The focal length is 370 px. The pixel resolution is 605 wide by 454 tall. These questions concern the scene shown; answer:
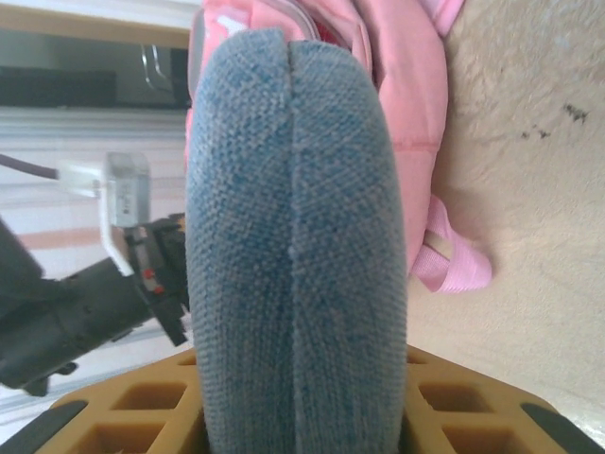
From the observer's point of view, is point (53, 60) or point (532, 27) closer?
point (532, 27)

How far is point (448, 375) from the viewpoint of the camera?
7.3 centimetres

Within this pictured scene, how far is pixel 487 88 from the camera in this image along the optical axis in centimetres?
21.0

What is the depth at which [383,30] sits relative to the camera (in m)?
0.24

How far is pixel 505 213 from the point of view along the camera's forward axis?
0.686 feet

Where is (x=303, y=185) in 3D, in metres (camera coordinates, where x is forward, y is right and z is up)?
(0.053, 0.000, 0.006)

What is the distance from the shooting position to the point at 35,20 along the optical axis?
55.6 centimetres

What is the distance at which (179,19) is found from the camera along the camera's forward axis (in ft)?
2.10

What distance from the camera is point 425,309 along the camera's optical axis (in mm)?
271

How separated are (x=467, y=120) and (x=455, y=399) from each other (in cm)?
19.5

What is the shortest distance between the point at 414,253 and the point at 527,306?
72 mm

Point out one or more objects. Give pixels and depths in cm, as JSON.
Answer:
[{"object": "pencil case", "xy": [293, 236], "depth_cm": 5.2}, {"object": "backpack", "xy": [406, 85], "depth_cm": 22.5}]

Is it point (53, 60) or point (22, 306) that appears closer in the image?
point (22, 306)

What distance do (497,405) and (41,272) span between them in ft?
0.86

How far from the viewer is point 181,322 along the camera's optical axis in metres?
0.24

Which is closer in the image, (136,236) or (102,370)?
(136,236)

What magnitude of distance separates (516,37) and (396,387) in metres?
0.21

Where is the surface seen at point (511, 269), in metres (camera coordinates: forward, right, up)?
(0.209, 0.118, -0.025)
